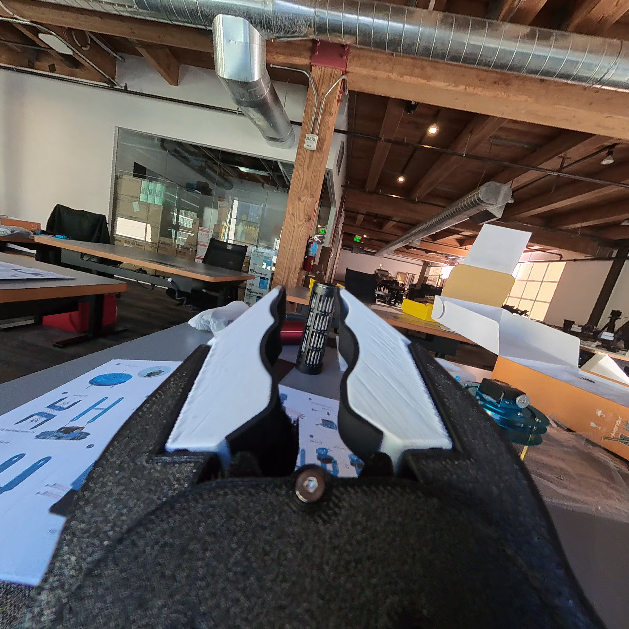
I need to know which of point (x=69, y=123) and point (x=289, y=284) is farther from the camera.
[A] point (x=69, y=123) [B] point (x=289, y=284)
-> A
Tell me how far into the scene point (x=421, y=135) sits, measured from the camera.
[A] 4.46 metres [B] 2.65 metres [C] 7.52 metres
-> A
What's the distance to point (x=534, y=119) from the camera position?
[A] 5.28 metres [B] 2.56 metres
-> B
How far back from the lens is point (x=135, y=103)?
[A] 4.12 metres [B] 6.31 metres
-> A
Estimate how far from the lens point (x=518, y=153) is.
[A] 1.96 metres [B] 4.31 metres
-> B
